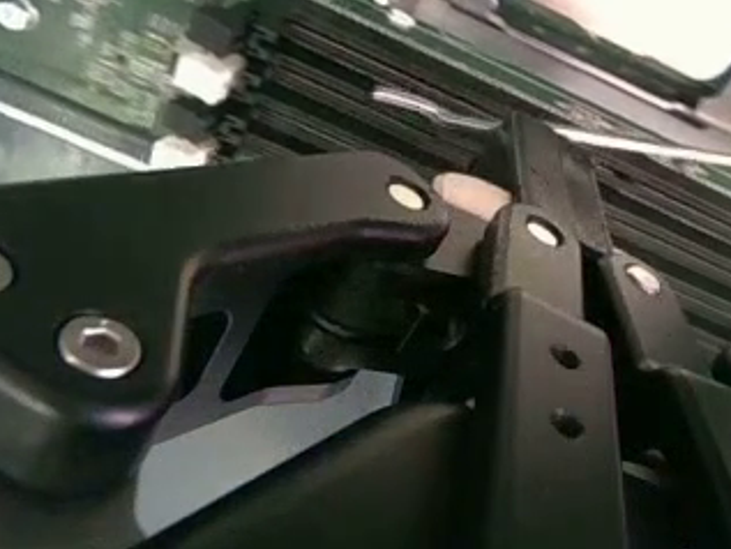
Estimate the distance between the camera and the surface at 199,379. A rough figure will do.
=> 96 millimeters
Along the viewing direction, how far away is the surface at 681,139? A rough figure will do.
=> 166 millimeters
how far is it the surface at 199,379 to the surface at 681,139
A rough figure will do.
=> 109 millimeters
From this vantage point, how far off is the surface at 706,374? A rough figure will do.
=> 106 millimeters
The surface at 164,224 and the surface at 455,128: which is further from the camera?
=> the surface at 455,128
